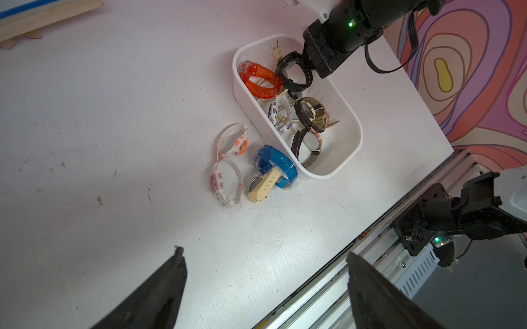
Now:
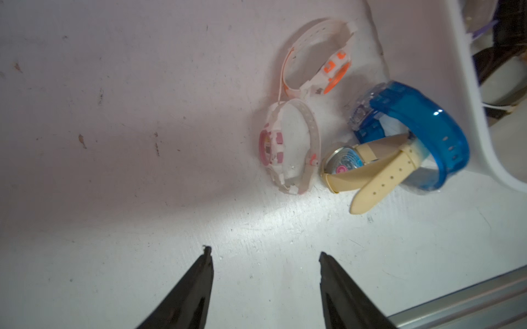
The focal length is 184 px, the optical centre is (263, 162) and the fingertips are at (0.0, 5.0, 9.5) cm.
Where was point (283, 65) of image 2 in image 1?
[217, 145]
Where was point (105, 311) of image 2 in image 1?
out of view
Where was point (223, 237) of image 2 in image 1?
[194, 245]
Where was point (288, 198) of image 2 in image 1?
[231, 212]
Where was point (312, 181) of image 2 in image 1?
[241, 197]
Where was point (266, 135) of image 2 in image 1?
[213, 177]
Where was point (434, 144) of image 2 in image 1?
[282, 166]
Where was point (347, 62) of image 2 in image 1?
[245, 140]
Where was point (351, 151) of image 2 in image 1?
[259, 179]
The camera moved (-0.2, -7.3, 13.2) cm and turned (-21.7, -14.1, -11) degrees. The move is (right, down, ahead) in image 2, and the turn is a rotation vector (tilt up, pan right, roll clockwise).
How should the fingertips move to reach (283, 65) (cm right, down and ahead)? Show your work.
In image 1: (217, 145)
Lens distortion: small
Corrected for the turn = (217, 145) rotated by (21.7, 14.1, 11) degrees = (272, 65)
Shift in x = 272 - 283 = -11 px
Pixels from centre = 272 - 263 = 9 px
Depth = (focal length · move right - pixels from centre · move ahead) / shift = (184 · (-0.2) - 9 · 13.2) / (-11) = (-36.8 - 118.8) / (-11) = -155.6 / (-11) = 14.1 cm
Right of the camera ≈ 1.5 cm
Down from the camera ≈ -7.0 cm
From the fingertips = (right, down, depth) - fingertips = (1.5, -7.0, 14.1) - (0.0, 5.0, 9.5) = (1.5, -12.0, 4.6) cm
If I closed now, would that point be between the fingertips? no
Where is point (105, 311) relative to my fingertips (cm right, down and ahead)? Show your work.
In image 1: out of view, so can't triangulate
Depth ≈ 16.1 cm
Right of the camera ≈ -13.9 cm
Down from the camera ≈ 12.3 cm
From the fingertips = (right, down, depth) - fingertips = (-13.9, 12.3, 16.1) - (0.0, 5.0, 9.5) = (-13.9, 7.3, 6.6) cm
If I closed now, would that point be between the fingertips? no
